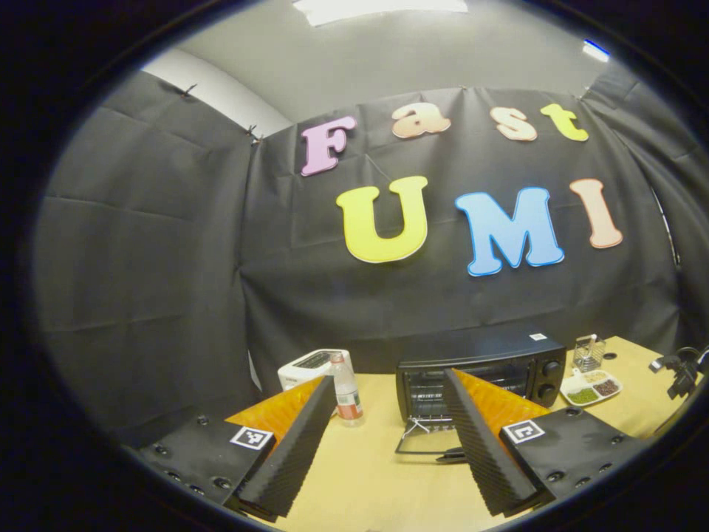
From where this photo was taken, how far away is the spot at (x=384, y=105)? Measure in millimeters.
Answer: 1015 millimeters
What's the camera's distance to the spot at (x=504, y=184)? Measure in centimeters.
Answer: 70.6 centimeters
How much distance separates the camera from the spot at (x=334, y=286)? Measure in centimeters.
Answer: 90.0 centimeters
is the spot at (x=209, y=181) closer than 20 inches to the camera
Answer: no
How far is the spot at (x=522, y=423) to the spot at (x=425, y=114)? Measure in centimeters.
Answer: 126.8 centimeters
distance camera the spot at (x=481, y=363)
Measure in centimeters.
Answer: 36.6 centimeters
